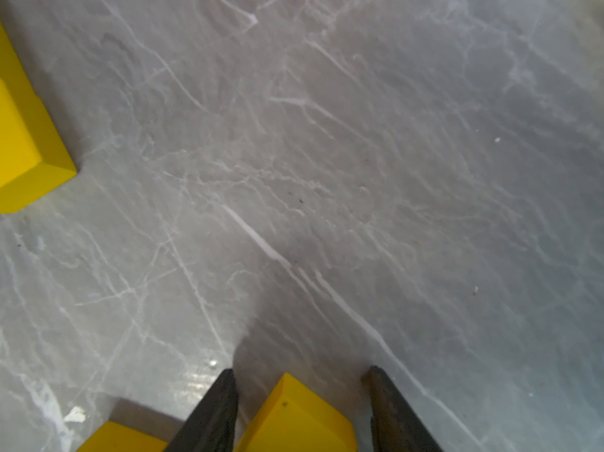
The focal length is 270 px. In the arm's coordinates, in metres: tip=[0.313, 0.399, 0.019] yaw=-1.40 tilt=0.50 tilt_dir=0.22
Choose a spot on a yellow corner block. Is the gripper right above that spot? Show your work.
Yellow corner block: pixel (118, 451)
Going straight down, the gripper lands at: (306, 384)
Gap right in the image ≈ -0.063 m
Gap up in the image ≈ -0.019 m
Image right, in the arm's axes = (cos(yaw), sin(yaw)) = (cos(-1.40), sin(-1.40)) = (0.170, -0.985)
Image up, in the arm's axes = (-sin(yaw), cos(yaw)) = (0.985, 0.170)
Move = gap right × image right + gap up × image up = -0.063 × (0.170, -0.985) + (-0.019) × (0.985, 0.170) = (-0.029, 0.059) m
Goal = tip + move = (0.313, 0.399) + (-0.029, 0.059) = (0.284, 0.458) m
Distance to move = √((-0.029)² + 0.059²) = 0.066 m
Lined up (within 0.02 m)? 0.066 ≥ 0.02, so no
